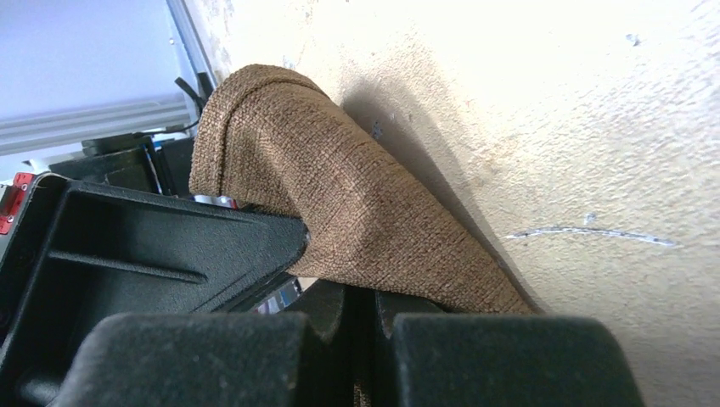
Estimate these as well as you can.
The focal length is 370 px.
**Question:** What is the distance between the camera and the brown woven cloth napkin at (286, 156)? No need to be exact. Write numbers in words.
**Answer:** One hundred five millimetres.

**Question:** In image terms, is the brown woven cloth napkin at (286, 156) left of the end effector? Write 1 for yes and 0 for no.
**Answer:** 1

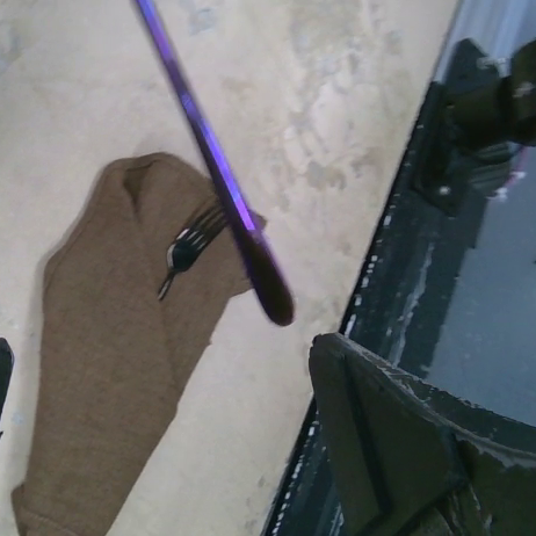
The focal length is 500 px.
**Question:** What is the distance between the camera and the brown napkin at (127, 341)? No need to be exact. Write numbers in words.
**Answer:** Three hundred thirty-four millimetres.

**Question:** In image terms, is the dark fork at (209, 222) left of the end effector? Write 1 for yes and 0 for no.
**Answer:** 0

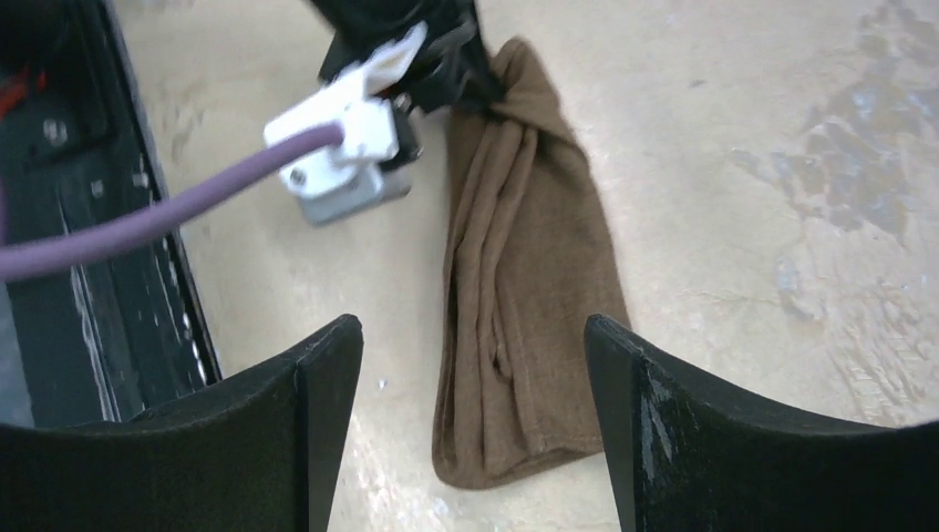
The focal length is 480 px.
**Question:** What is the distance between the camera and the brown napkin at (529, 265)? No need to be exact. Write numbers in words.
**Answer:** Three hundred two millimetres.

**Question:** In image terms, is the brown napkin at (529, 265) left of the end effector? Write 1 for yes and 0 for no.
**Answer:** 0

